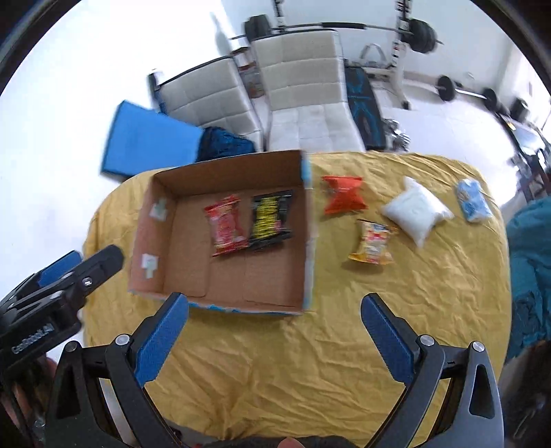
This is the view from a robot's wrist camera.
camera-to-point [142, 101] minus camera-to-point [216, 315]? A rough figure will do.
258 millimeters.
How far does the camera sit from point [377, 213]? A rough figure will do.
381 millimeters.
From point [142, 101], how far is point [216, 315]? A rough figure will do.
878 millimeters.
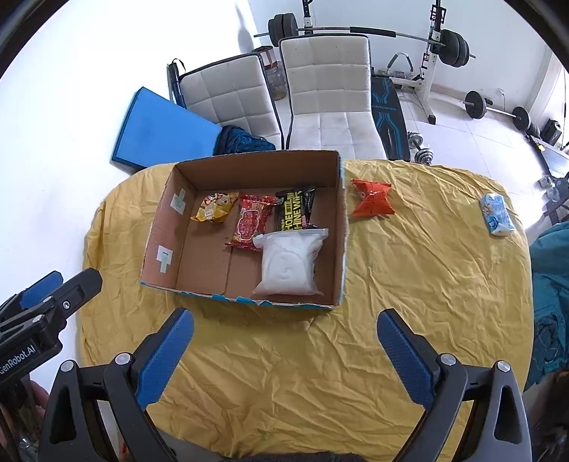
camera-to-point [426, 143] minus camera-to-point [279, 343]? A rough figure will do.
929 millimeters.
How far does the camera sit from point [117, 259]? A rough figure will do.
490 millimeters.
From point [426, 143], how far is point [279, 343]? A rough figure will do.
1579 millimeters.
